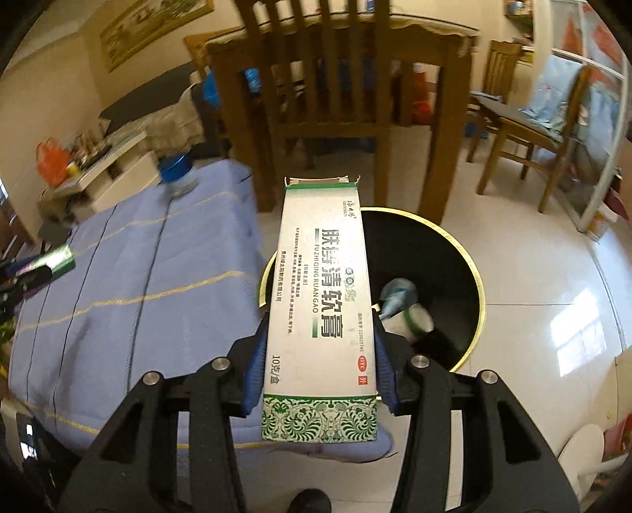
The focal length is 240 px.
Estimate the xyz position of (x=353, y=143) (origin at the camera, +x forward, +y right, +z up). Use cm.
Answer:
(145.7, 22.2, 72.1)

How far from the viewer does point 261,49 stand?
1.646 feet

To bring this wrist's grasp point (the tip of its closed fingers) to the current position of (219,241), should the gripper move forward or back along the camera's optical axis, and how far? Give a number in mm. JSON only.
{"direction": "forward", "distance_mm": 133}

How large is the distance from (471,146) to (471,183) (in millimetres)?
338

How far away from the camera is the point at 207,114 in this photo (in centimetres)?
130.5

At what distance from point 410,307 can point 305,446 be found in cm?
25.1

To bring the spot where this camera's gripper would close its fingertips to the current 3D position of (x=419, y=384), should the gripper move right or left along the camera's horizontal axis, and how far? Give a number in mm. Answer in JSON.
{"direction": "right", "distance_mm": 31}

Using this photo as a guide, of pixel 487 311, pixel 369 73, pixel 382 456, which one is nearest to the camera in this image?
pixel 382 456

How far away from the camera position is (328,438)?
73 mm

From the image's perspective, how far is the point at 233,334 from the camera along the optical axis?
0.603 feet

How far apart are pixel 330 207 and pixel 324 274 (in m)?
0.044

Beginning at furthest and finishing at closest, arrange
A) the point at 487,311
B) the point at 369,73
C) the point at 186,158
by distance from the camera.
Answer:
the point at 487,311
the point at 369,73
the point at 186,158

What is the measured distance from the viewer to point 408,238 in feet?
1.059

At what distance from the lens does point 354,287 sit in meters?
0.110

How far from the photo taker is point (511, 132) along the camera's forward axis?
713mm

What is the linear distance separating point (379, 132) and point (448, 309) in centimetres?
57.6

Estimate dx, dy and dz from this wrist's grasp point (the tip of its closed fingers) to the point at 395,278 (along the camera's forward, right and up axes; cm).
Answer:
(24.0, 11.9, -0.2)

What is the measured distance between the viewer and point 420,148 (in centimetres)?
140.3

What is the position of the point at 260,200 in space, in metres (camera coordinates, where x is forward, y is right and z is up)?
(1.006, -0.252, 0.232)

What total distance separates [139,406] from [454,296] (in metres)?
0.318

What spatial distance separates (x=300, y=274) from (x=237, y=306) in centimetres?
11.4

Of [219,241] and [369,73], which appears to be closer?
[219,241]

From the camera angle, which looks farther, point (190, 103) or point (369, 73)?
point (190, 103)

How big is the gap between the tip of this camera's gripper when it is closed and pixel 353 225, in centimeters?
5.5

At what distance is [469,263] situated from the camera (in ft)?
0.796

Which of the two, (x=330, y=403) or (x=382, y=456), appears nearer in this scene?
(x=330, y=403)

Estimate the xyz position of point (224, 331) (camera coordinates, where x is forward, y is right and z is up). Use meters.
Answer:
(0.186, -0.080, -0.064)
